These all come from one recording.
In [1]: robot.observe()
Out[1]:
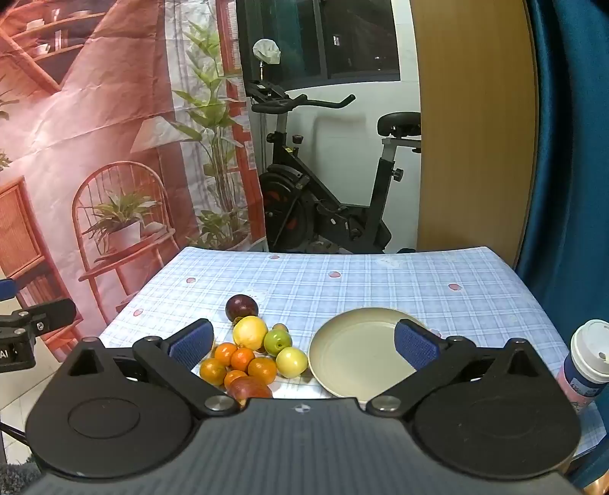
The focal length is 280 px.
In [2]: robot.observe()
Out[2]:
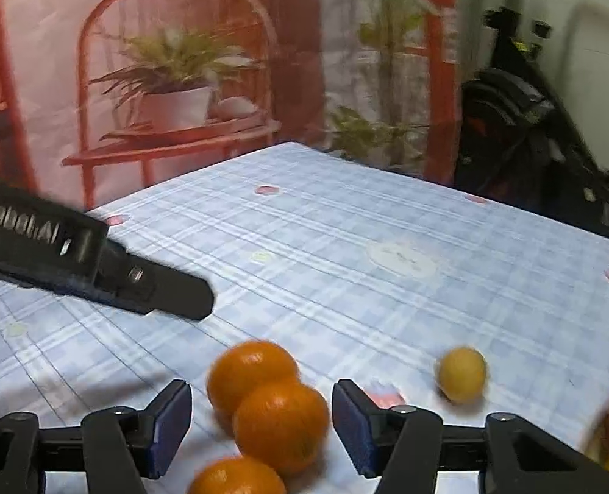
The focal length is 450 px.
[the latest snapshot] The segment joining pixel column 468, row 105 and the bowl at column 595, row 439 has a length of 117.3 cm.
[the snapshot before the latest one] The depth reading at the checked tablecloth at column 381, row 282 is 59.3 cm.
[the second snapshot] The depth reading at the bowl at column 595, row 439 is 15.3 cm.
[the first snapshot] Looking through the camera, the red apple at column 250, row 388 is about 32.5 cm away.
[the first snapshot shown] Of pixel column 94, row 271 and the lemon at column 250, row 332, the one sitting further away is pixel column 94, row 271.
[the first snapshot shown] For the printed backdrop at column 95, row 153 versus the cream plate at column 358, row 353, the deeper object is the printed backdrop.
